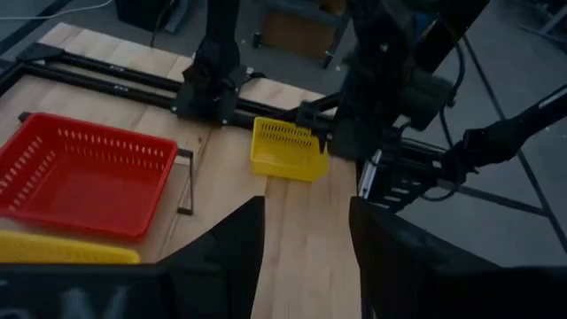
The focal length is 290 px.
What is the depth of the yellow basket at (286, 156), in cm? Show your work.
Actual size ≈ 15.9 cm
Edge pixels: (251, 144), (327, 155)
Apparent size = √((327 - 251)² + (155 - 144)²) = 77 px
Depth = focal length · actual size / apparent size = 290 · 15.9 / 77 = 59.9 cm
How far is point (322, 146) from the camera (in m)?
0.532
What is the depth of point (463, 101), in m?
2.577
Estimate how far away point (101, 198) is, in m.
0.327
